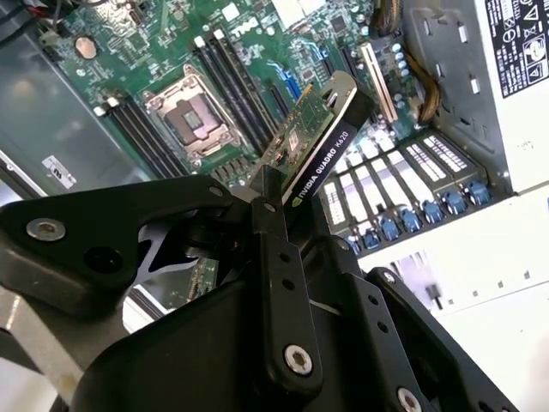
- Estimate how far from the lens the spot at (232, 182) is.
- 0.42 meters
- The spot at (407, 53) is how far from the camera?
- 0.34 meters
- Give me the depth of the spot at (513, 332).
- 0.61 meters
- Straight-line distance, the spot at (522, 18) to the spot at (519, 51)?
- 0.02 meters
